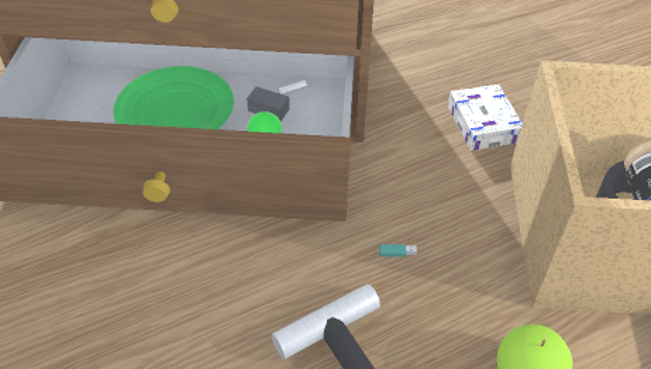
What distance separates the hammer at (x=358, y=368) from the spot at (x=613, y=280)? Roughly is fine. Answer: 27 cm.
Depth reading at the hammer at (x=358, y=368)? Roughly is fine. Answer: 67 cm.
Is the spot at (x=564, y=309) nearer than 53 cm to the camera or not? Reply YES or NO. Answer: NO.
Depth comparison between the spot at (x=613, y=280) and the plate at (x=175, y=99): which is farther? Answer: The plate at (x=175, y=99).
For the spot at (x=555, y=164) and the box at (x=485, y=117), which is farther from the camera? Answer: The box at (x=485, y=117).
